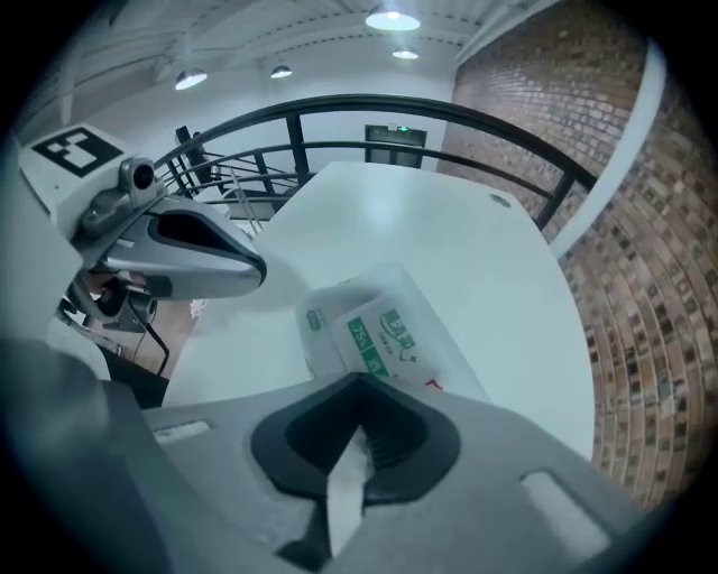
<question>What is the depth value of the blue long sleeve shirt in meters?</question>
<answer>I can't spot any blue long sleeve shirt.</answer>
<question>What depth does the camera see the soft white-and-green wet wipes pack at in meters?</question>
<answer>It's roughly 0.119 metres from the lens.</answer>
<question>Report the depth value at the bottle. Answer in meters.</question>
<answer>I can't find the bottle in this picture.</answer>
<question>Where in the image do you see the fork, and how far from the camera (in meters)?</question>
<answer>This photo doesn't show any fork.</answer>
